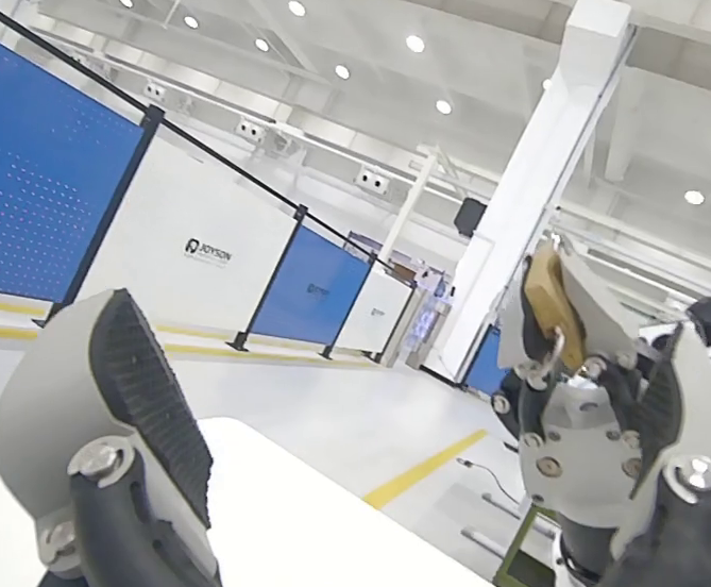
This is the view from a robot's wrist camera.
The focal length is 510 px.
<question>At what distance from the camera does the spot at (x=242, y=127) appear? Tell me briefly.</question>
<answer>Approximately 852 centimetres.</answer>
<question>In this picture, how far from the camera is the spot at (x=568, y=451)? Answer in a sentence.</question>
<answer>The depth is 24 centimetres.</answer>
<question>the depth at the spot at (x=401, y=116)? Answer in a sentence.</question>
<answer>I'd estimate 838 centimetres.</answer>
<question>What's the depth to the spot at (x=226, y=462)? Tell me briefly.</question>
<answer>Roughly 68 centimetres from the viewpoint.</answer>
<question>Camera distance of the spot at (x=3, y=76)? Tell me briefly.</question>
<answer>Roughly 208 centimetres.</answer>
